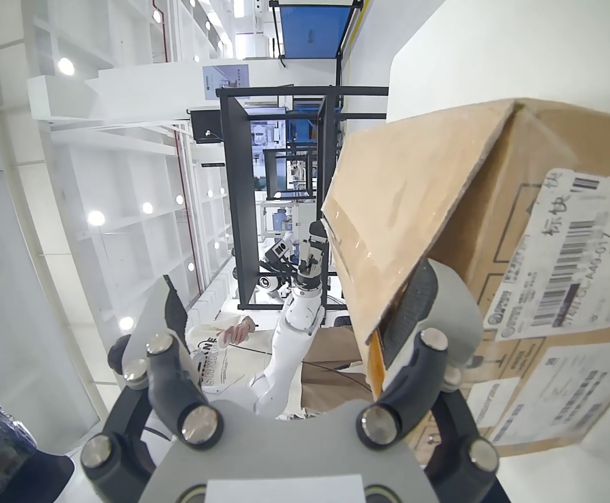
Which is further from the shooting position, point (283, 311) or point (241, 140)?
point (241, 140)

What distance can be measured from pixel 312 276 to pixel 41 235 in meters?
4.010

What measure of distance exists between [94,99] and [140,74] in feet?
2.609

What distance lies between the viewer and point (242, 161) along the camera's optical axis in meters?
0.883

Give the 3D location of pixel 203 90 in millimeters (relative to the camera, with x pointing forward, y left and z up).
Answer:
(3196, 1406, 2211)

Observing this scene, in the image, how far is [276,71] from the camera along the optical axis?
124.85 inches

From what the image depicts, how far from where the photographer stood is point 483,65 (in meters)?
0.280

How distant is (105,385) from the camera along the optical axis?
10.985 ft

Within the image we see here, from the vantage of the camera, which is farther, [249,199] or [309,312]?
[249,199]

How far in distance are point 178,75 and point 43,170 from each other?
2081 mm

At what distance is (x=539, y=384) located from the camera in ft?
0.446

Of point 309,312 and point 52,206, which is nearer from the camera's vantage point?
point 309,312

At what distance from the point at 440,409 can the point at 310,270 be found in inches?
18.93

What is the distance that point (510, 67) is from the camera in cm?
23.9

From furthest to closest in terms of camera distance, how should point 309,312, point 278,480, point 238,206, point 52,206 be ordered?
point 52,206 > point 238,206 > point 309,312 > point 278,480

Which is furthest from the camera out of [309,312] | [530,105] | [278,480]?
[309,312]

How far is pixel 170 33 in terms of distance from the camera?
381.4cm

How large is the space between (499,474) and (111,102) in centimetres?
482.9

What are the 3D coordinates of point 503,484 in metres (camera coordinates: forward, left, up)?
(0.241, -0.221, -0.259)

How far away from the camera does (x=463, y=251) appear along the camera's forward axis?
0.107 metres

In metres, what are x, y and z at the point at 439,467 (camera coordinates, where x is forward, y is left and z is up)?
(0.063, -0.037, -0.059)

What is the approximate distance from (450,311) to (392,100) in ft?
2.207

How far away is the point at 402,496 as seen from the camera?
46 mm
